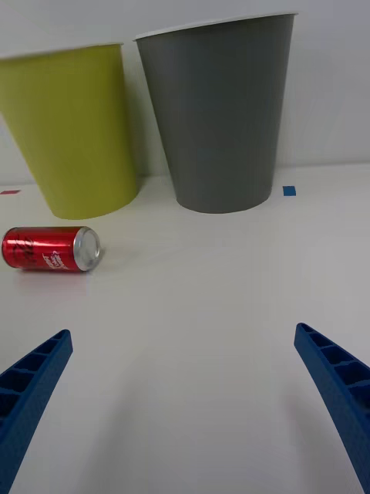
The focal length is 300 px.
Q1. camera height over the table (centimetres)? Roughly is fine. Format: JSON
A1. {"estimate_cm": 21}

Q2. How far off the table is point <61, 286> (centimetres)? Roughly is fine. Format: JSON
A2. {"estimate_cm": 0}

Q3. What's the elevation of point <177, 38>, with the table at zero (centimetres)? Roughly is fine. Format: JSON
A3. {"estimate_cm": 22}

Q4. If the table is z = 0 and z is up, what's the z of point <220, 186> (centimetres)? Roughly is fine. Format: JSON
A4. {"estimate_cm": 4}

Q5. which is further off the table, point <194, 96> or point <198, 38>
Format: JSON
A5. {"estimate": "point <198, 38>"}

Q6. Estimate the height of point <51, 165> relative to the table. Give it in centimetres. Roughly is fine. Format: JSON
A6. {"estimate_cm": 9}

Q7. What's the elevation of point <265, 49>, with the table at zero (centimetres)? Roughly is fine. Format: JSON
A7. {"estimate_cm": 20}

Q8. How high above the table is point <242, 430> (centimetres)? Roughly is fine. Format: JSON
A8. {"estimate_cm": 0}

